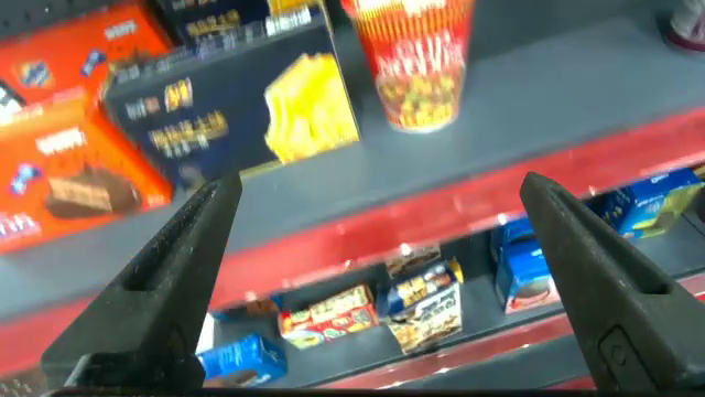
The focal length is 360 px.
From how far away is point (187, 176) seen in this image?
301 mm

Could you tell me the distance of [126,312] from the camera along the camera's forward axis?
69mm

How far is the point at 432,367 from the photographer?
1.957ft

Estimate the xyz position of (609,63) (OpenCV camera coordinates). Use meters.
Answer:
(0.220, -0.121, 0.304)

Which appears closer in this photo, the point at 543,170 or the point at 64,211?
the point at 543,170

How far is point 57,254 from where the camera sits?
1.029ft

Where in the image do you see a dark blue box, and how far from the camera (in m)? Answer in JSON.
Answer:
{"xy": [230, 105], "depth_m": 0.259}

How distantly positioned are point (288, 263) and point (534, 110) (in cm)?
23.1

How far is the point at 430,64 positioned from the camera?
0.803 ft

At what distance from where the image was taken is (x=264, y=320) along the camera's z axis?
2.187 feet

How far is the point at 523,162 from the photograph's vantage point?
26.4 centimetres

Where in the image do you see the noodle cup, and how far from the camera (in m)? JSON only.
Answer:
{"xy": [413, 55], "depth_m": 0.238}

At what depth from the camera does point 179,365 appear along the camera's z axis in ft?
0.252

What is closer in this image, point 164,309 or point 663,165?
point 164,309

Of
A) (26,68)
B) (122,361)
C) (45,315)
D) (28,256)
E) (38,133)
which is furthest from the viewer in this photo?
(26,68)

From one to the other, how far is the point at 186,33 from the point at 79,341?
1.338 feet

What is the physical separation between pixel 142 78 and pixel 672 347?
0.286 metres

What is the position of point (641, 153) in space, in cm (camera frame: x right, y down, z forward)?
(21.7, -3.8, 26.6)

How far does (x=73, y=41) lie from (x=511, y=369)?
30.41 inches
